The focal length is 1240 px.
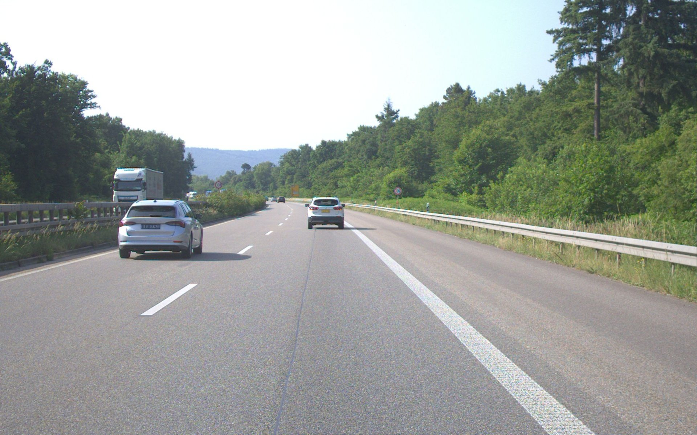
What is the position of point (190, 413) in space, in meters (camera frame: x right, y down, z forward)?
(-1.12, 1.44, 9.00)

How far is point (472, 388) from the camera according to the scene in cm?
1019

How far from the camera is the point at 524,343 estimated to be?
13437mm

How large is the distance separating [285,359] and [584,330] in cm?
449

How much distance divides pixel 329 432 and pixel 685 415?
2.68m

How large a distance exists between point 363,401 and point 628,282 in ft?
47.4

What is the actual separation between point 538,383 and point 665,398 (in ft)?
3.69

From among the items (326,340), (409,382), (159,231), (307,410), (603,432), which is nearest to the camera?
(603,432)

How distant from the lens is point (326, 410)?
9.10m

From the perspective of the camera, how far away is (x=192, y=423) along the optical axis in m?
8.55

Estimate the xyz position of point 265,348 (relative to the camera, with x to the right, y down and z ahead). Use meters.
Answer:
(-0.82, 1.38, 12.72)

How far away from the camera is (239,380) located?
1058 cm

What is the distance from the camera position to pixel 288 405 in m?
9.31

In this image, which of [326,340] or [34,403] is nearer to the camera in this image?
[34,403]

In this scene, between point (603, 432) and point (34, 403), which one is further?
point (34, 403)

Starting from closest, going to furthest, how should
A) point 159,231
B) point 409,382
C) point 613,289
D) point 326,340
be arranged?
point 409,382 → point 326,340 → point 613,289 → point 159,231

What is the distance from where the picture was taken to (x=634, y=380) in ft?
35.3

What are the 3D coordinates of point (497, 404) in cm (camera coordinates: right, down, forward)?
(114, 143, 937)

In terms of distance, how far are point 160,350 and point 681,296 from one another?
9929mm

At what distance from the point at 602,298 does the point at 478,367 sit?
331 inches

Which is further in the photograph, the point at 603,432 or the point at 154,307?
the point at 154,307

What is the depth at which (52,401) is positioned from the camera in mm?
9379

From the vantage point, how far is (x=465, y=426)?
8.51m
